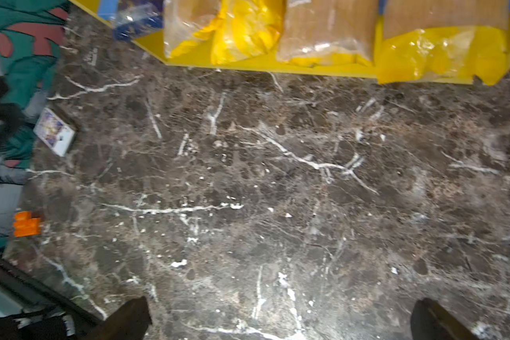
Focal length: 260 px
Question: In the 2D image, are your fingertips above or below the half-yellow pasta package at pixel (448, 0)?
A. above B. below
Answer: B.

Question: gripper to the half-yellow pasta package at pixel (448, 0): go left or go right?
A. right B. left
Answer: A.

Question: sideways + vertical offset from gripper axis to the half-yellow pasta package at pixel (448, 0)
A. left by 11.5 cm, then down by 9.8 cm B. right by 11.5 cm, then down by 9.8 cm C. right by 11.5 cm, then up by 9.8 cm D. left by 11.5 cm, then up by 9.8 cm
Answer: C.

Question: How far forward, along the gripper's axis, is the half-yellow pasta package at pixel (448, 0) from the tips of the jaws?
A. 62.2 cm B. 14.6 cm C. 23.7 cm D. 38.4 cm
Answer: B.

